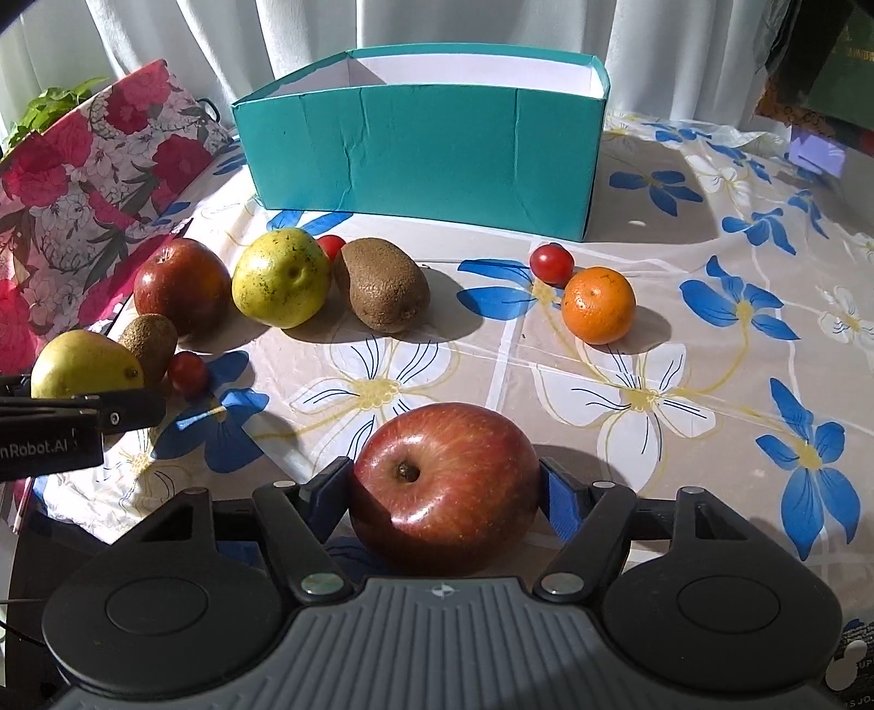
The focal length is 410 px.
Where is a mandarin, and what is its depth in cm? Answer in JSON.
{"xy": [599, 304], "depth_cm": 19.5}
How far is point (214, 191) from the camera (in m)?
0.38
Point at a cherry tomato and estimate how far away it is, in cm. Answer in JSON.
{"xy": [550, 262], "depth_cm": 23.8}
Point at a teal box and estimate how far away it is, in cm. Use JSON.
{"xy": [468, 134], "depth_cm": 23.4}
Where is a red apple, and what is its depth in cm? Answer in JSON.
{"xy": [444, 489], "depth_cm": 11.0}
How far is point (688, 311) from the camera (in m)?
0.23
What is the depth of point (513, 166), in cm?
24.4
